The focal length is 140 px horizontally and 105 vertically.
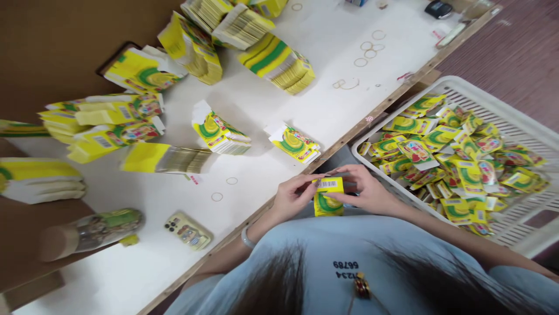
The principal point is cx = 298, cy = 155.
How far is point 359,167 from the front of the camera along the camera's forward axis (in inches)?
9.38

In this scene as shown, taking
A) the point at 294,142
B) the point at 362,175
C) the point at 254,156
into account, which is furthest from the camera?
the point at 254,156

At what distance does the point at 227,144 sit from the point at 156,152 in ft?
0.661

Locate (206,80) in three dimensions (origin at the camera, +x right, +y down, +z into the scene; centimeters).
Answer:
(-26.3, -28.5, 39.6)

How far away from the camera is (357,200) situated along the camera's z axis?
0.233m

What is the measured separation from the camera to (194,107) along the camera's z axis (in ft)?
1.198

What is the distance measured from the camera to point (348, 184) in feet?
0.927

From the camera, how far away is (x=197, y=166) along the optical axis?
39.9cm

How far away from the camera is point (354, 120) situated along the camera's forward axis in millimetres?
380

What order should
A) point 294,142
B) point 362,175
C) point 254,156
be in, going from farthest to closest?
1. point 254,156
2. point 294,142
3. point 362,175

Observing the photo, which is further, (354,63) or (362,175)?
(354,63)

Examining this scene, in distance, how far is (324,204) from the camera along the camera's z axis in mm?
249

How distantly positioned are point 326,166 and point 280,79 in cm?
32.4

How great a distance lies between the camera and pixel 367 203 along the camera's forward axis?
22.8 centimetres

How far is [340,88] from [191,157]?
0.480m

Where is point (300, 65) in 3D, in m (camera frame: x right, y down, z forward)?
(0.005, -0.302, 0.351)

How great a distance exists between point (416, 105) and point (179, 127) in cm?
75.0

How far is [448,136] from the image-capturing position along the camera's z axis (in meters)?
0.390

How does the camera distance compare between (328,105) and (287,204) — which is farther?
(328,105)

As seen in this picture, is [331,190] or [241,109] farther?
[241,109]

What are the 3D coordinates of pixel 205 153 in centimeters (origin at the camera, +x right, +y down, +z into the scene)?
(-26.5, -0.9, 39.4)

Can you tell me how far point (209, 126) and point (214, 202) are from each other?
293 millimetres

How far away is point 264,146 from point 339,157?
22.1 cm
